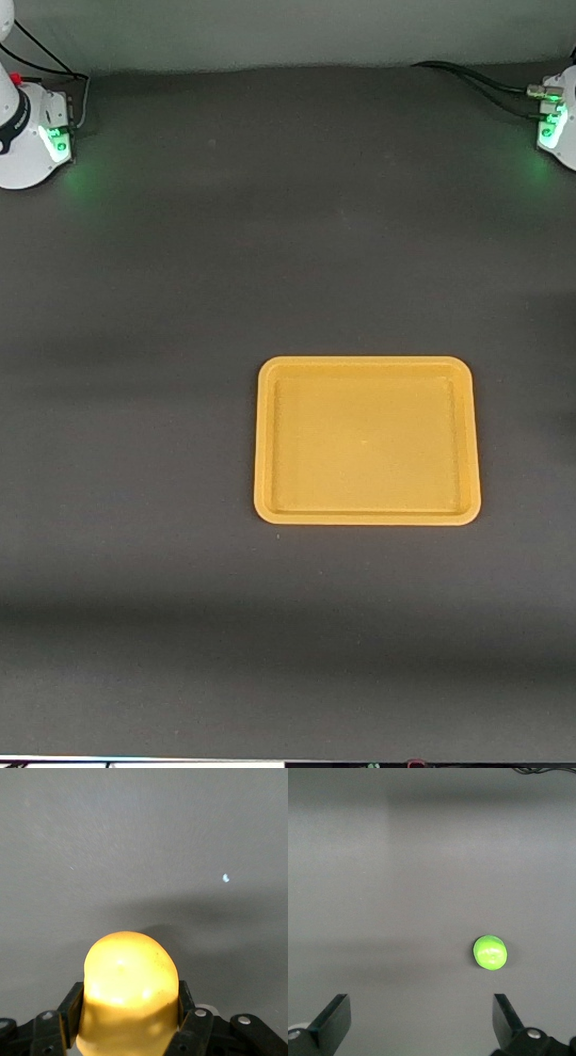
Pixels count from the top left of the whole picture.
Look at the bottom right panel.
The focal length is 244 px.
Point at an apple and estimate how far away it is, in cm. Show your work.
Pixel: (490, 952)
Endpoints: (472, 952), (507, 952)
Span in pixels = 507 - 472 = 35 px
Real span: about 7.6 cm
Distance from the camera = focal length * real span / span in pixels = 244 * 7.6 / 35 = 53.0 cm
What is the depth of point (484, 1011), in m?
0.632
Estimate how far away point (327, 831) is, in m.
0.564
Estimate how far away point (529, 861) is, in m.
0.561
